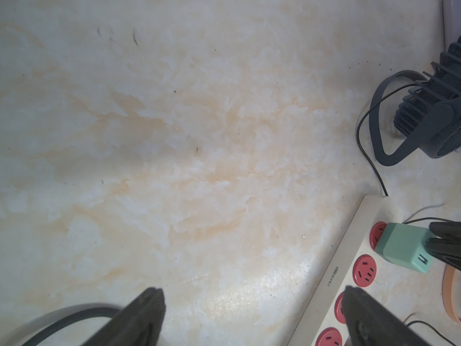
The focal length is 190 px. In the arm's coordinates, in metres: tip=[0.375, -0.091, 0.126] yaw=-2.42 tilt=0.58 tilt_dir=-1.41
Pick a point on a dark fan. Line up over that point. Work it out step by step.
Dark fan: at (455, 103)
Spot straight below the gripper: (210, 235)
Error right in the picture ≈ 0.217 m
Error up in the picture ≈ 0.121 m
Picture right, in the arm's axes = (cos(yaw), sin(yaw)) = (cos(-2.42), sin(-2.42)) = (-0.751, -0.661)
Picture up, in the arm's axes = (-sin(yaw), cos(yaw)) = (0.661, -0.751)
Move = error right × picture right + error up × picture up = 0.217 × (-0.751, -0.661) + 0.121 × (0.661, -0.751) = (-0.083, -0.234) m
New position = tip + move = (0.375, -0.091) + (-0.083, -0.234) = (0.292, -0.325) m
Distance to move = √((-0.083)² + (-0.234)²) = 0.248 m
Lined up before the move (within 0.02 m)? 0.248 ≥ 0.02, so no
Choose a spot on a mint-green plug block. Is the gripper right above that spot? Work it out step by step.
Mint-green plug block: at (401, 243)
Spot straight below the gripper: (210, 235)
Error right in the picture ≈ 0.201 m
Error up in the picture ≈ -0.012 m
Picture right, in the arm's axes = (cos(yaw), sin(yaw)) = (cos(-2.42), sin(-2.42)) = (-0.751, -0.661)
Picture up, in the arm's axes = (-sin(yaw), cos(yaw)) = (0.661, -0.751)
Move = error right × picture right + error up × picture up = 0.201 × (-0.751, -0.661) + (-0.012) × (0.661, -0.751) = (-0.159, -0.124) m
New position = tip + move = (0.375, -0.091) + (-0.159, -0.124) = (0.216, -0.215) m
Distance to move = √((-0.159)² + (-0.124)²) = 0.202 m
Lined up (within 0.02 m)? 0.202 ≥ 0.02, so no
